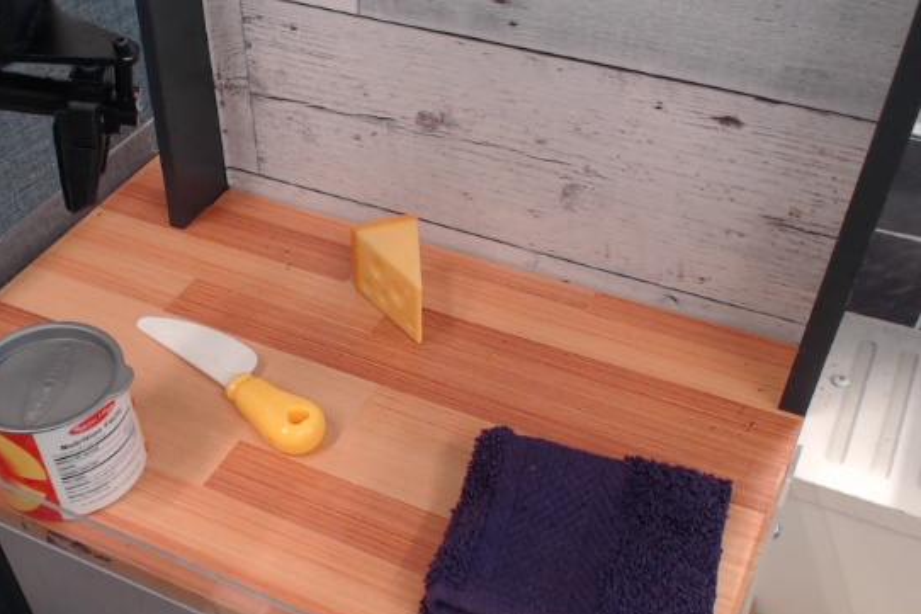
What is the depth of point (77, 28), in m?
0.357
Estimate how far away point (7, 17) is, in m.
0.332
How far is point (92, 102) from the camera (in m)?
0.356
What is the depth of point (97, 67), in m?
0.362
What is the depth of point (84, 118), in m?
0.357
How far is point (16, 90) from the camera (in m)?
0.360
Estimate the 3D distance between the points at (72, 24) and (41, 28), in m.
0.010
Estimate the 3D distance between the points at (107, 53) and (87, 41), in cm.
1.0
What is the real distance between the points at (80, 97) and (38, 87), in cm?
1.9
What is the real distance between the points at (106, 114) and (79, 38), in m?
0.027
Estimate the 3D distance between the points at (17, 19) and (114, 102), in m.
0.041
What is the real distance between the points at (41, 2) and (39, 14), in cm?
0.8
